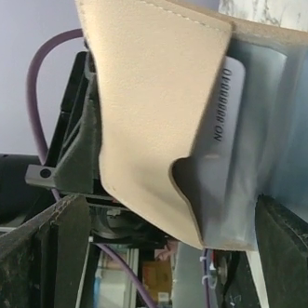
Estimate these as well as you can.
Q: Could you estimate how far the tan pocket at <151, 93> is from the camera?
A: Roughly 5.0 inches
Q: Estimate the distance that separates the surface at <183, 197> and the surface at <71, 203>.
A: Roughly 1.5 inches
Q: Looking at this photo, what's the depth of the whitish card at <223, 116>?
A: Roughly 4.9 inches
Q: Need the closer of the surface at <71, 203> and the surface at <35, 282> to the camera.
A: The surface at <35, 282>
Q: What depth would a depth sensor at the camera report for the surface at <286, 86>?
A: Roughly 4.5 inches
Q: how far the whitish card at <223, 116> from the tan pocket at <151, 93>
A: Roughly 0.9 inches
Q: Say the depth of the surface at <219, 304>.
A: Roughly 18.9 inches
Q: Estimate how far from the lens the surface at <183, 197> is.
A: Roughly 5.7 inches
